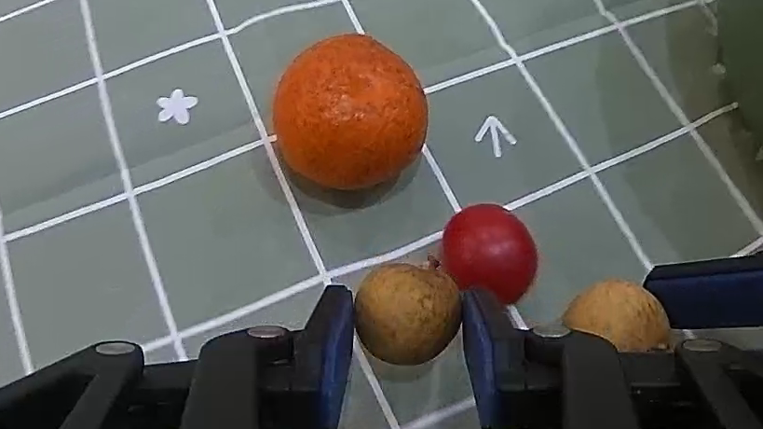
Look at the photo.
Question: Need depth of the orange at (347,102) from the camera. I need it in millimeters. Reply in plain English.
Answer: The distance between the lens and the orange at (347,102) is 191 mm.

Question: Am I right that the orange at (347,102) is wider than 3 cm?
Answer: yep

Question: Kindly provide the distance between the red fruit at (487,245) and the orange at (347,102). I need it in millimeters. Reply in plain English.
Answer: distance from the red fruit at (487,245) to the orange at (347,102) is roughly 55 mm

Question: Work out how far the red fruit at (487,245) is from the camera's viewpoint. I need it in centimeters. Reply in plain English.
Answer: Seen from the camera, the red fruit at (487,245) lies at a depth of 18.8 cm.

